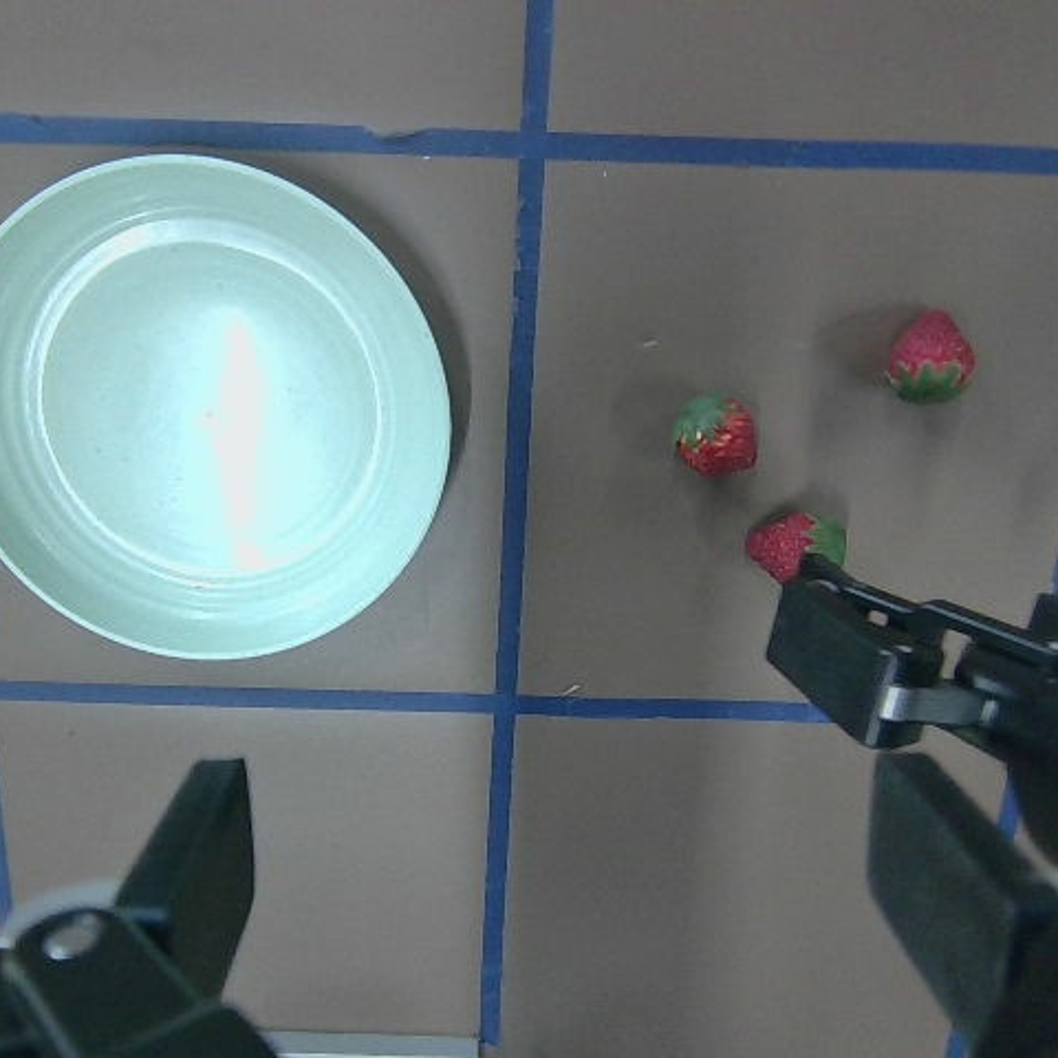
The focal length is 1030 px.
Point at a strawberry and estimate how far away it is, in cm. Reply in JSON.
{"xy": [715, 430], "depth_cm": 40.1}
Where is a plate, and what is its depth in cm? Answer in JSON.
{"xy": [195, 424], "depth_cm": 42.1}
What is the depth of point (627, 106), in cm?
38.8
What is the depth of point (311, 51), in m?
0.382
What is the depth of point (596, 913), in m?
0.502
